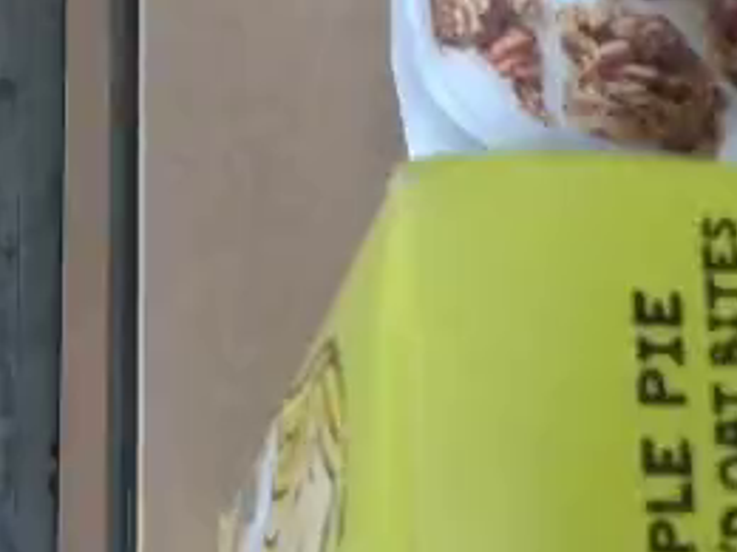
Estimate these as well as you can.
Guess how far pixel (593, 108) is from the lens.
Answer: 26.5 centimetres
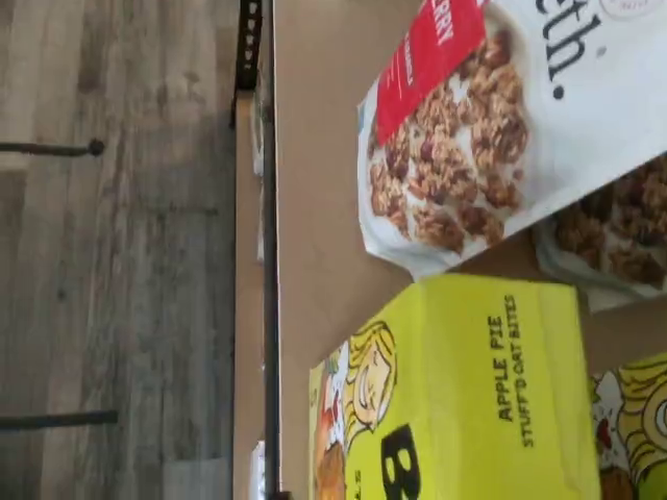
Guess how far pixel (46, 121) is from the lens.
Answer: 112.2 centimetres
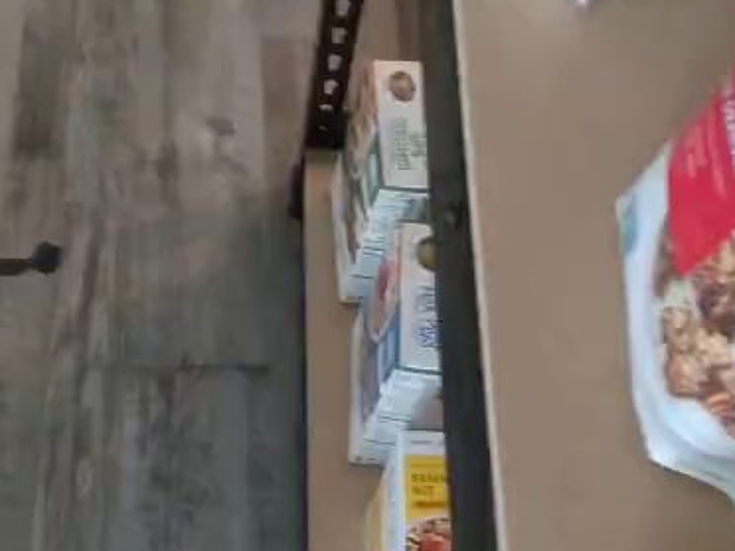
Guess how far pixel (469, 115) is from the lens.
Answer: 41.4 centimetres
